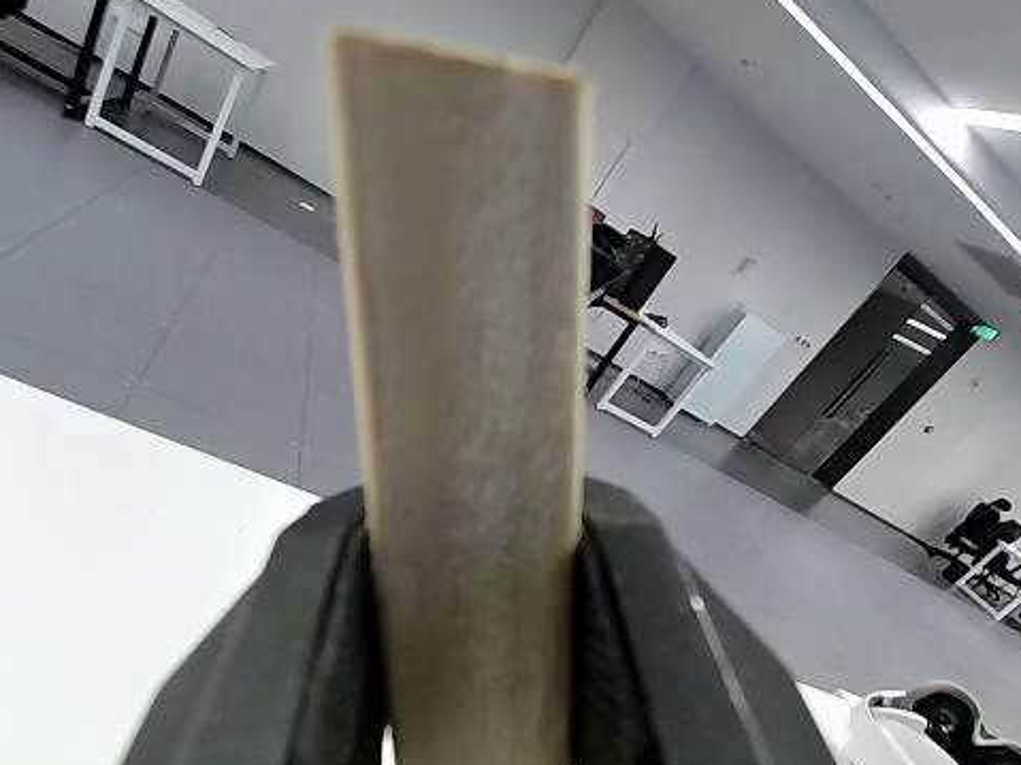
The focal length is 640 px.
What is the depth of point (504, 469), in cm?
6.7
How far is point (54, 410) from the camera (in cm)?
46.4
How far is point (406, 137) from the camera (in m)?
0.061
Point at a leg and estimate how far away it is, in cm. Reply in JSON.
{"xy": [467, 459], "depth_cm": 6.7}
